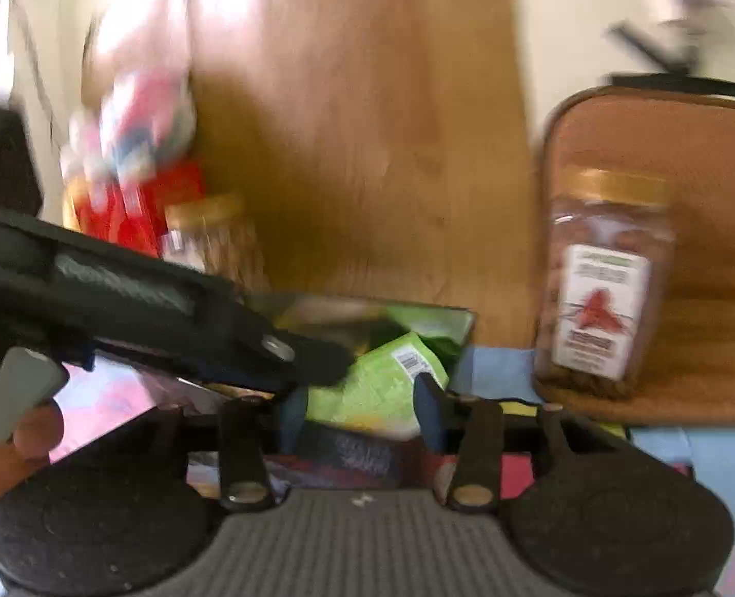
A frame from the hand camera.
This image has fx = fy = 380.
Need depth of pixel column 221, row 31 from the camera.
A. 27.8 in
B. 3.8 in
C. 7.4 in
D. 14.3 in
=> D
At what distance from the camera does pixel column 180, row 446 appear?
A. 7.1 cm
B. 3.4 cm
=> A
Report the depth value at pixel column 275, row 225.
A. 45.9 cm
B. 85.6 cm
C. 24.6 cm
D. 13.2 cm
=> A
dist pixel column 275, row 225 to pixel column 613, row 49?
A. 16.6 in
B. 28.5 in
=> A
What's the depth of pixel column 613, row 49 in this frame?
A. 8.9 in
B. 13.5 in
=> A
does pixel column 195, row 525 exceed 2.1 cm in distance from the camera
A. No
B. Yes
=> B
